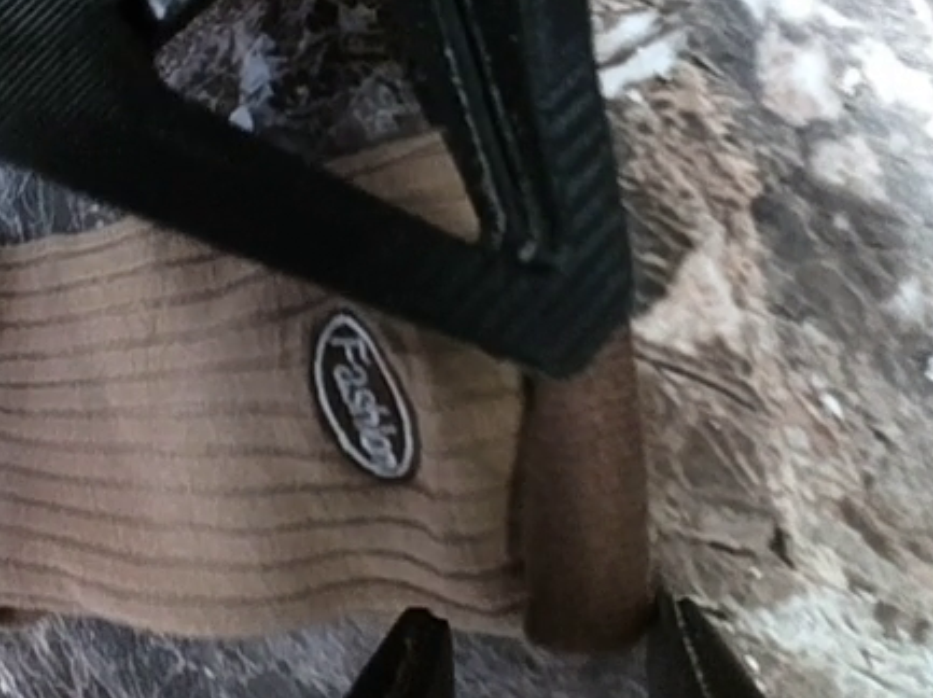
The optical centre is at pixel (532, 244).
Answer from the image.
> Describe the tan sock's position with the gripper's fingertips as the reference point: three values x, y, z in centimetres, camera axes x right, y down, z forward.
-6.7, -2.1, 2.1
> Tell me where the oval badge is, measured from the fingertips: x, y, z in centimetres, camera axes x right, y down, z forward.
-2.6, -3.0, 0.9
